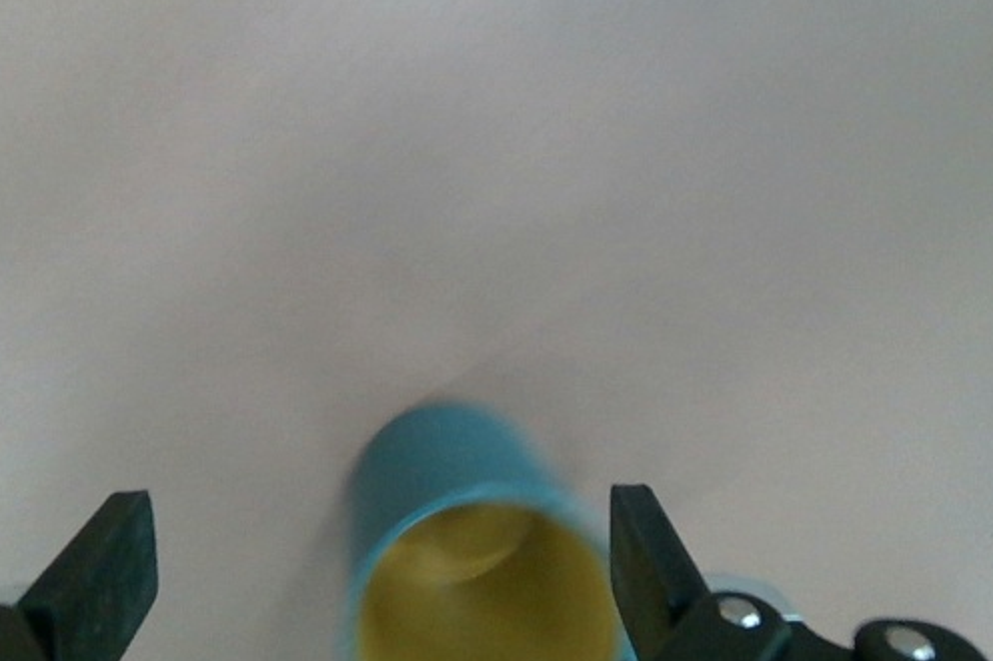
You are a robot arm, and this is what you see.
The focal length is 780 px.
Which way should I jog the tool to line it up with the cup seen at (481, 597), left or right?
right
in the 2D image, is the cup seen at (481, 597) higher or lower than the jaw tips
lower
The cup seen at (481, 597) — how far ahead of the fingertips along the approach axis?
~11.9 centimeters
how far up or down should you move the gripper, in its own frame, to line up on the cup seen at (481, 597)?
9.9 centimeters down
